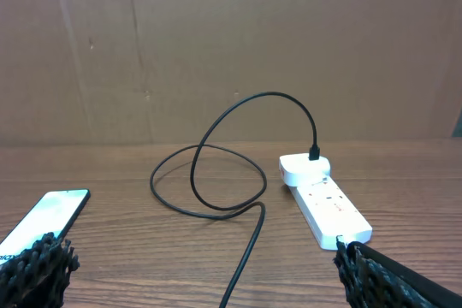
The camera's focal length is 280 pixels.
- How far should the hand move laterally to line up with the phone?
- left 23.0 centimeters
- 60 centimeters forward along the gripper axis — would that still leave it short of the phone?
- no
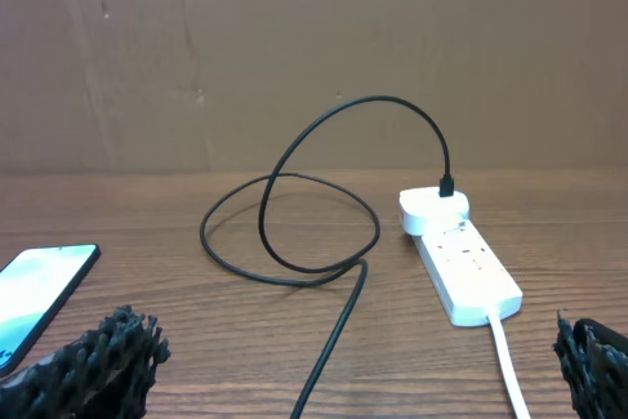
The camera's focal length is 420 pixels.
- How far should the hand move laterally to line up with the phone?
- left 29.5 centimeters
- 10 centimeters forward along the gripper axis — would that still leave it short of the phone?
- yes
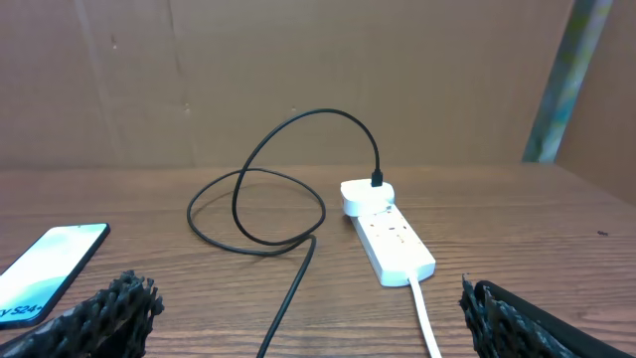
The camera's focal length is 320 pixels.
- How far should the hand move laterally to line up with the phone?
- left 29.5 centimeters
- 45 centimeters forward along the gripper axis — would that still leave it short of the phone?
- no
